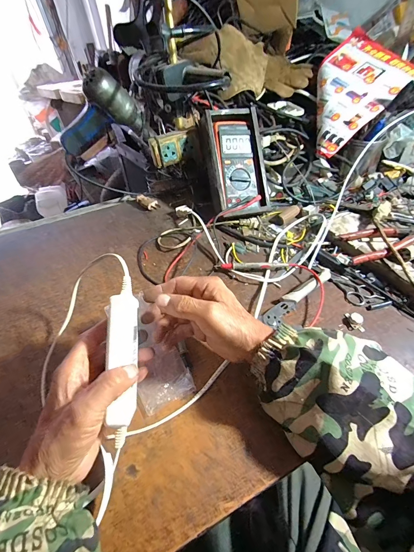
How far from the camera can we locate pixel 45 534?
193mm

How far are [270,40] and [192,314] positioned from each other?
85.4cm

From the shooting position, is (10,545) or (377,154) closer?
(10,545)

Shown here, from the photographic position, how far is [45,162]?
6.219ft

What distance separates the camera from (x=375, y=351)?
308 mm

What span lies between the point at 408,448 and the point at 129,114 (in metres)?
0.634

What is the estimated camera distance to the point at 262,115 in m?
0.672

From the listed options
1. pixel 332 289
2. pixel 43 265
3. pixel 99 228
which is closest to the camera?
pixel 332 289

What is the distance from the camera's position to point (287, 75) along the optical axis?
28.66 inches

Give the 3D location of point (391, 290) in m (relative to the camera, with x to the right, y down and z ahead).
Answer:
(0.292, 0.023, 0.443)

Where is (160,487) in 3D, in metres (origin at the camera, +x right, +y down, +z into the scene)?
(-0.046, 0.209, 0.276)

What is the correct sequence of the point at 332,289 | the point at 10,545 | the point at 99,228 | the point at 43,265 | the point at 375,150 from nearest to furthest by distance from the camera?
the point at 10,545 < the point at 332,289 < the point at 43,265 < the point at 99,228 < the point at 375,150

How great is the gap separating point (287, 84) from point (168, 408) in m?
0.790

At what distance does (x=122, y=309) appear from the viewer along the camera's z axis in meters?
0.294

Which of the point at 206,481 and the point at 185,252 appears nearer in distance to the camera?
the point at 206,481

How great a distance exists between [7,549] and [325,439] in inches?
9.88

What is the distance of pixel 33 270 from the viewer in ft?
1.623

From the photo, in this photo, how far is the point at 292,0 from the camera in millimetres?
678

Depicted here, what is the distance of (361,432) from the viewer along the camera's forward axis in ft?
0.843

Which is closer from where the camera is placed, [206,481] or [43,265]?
[206,481]

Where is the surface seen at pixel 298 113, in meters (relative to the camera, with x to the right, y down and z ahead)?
(0.224, -0.399, 0.686)

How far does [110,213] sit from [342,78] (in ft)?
2.047

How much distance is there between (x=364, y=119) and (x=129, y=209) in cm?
54.6
